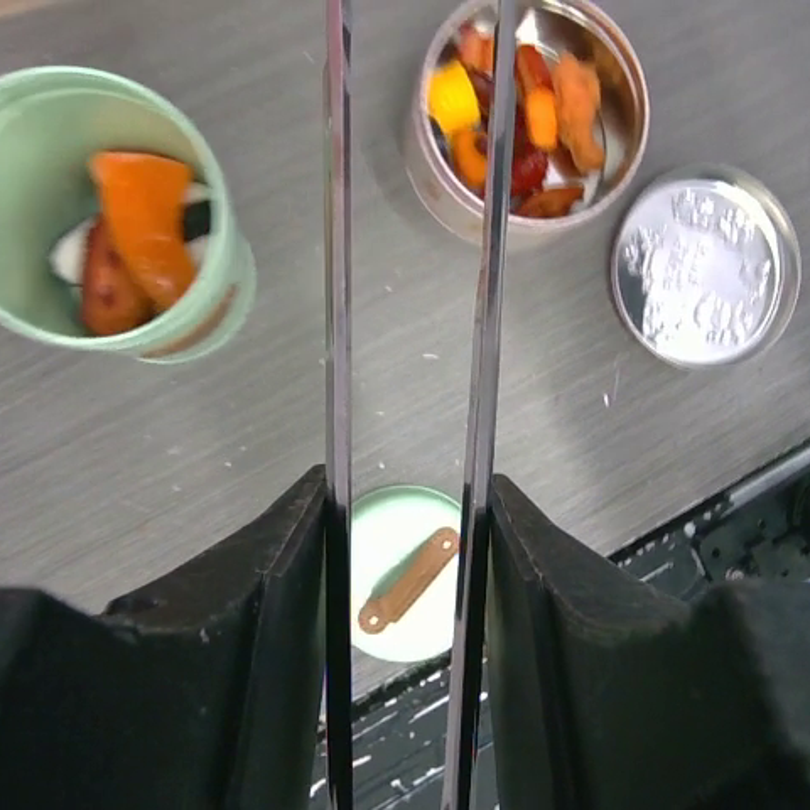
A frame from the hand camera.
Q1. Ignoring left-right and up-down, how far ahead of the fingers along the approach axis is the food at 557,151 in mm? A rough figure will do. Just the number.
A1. 314

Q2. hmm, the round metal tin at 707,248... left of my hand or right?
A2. right

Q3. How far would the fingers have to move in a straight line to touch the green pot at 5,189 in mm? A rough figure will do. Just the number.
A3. 234

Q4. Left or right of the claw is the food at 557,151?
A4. right

